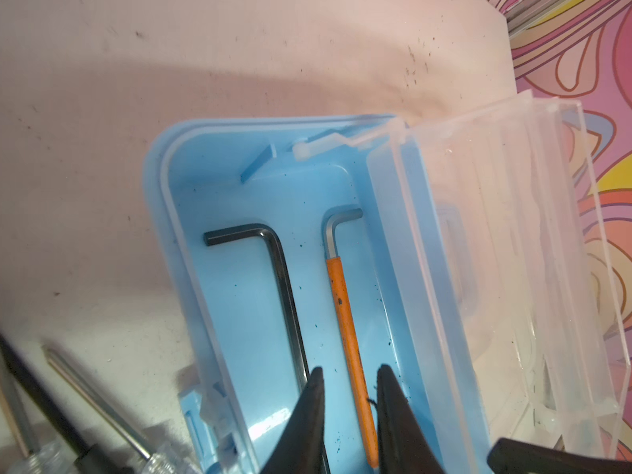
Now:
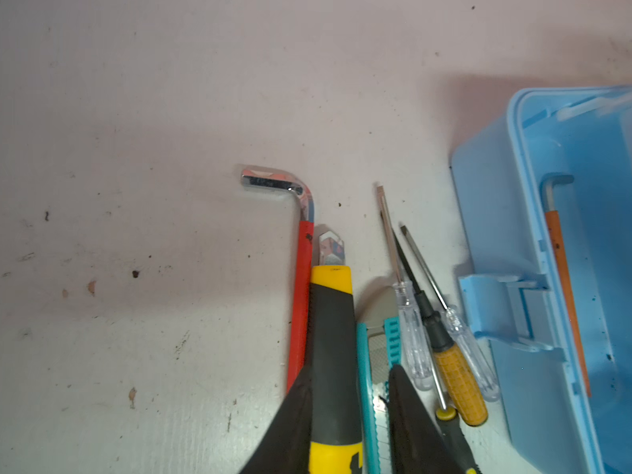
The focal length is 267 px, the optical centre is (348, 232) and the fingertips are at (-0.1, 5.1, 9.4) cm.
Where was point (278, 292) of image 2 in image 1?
out of view
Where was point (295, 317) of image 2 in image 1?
out of view
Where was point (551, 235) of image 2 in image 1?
[334, 290]
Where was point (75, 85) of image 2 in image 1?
out of view
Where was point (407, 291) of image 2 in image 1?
[47, 469]
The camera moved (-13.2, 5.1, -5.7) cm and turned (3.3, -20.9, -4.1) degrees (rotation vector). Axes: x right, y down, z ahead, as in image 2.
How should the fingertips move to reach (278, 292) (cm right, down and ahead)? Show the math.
Same point in image 1: out of view, so can't triangulate
Depth ≈ 18.5 cm
Right of the camera ≈ -4.9 cm
Down from the camera ≈ 3.9 cm
From the fingertips = (right, down, depth) - fingertips = (-4.9, 3.9, 18.5) - (-0.1, 5.1, 9.4) = (-4.8, -1.2, 9.1) cm
Is that point where the fingertips would close? no
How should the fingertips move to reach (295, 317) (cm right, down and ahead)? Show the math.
Same point in image 1: out of view, so can't triangulate
Depth ≈ 17.7 cm
Right of the camera ≈ -3.5 cm
Down from the camera ≈ 5.3 cm
From the fingertips = (right, down, depth) - fingertips = (-3.5, 5.3, 17.7) - (-0.1, 5.1, 9.4) = (-3.4, 0.2, 8.3) cm
Is that point where the fingertips would close? no
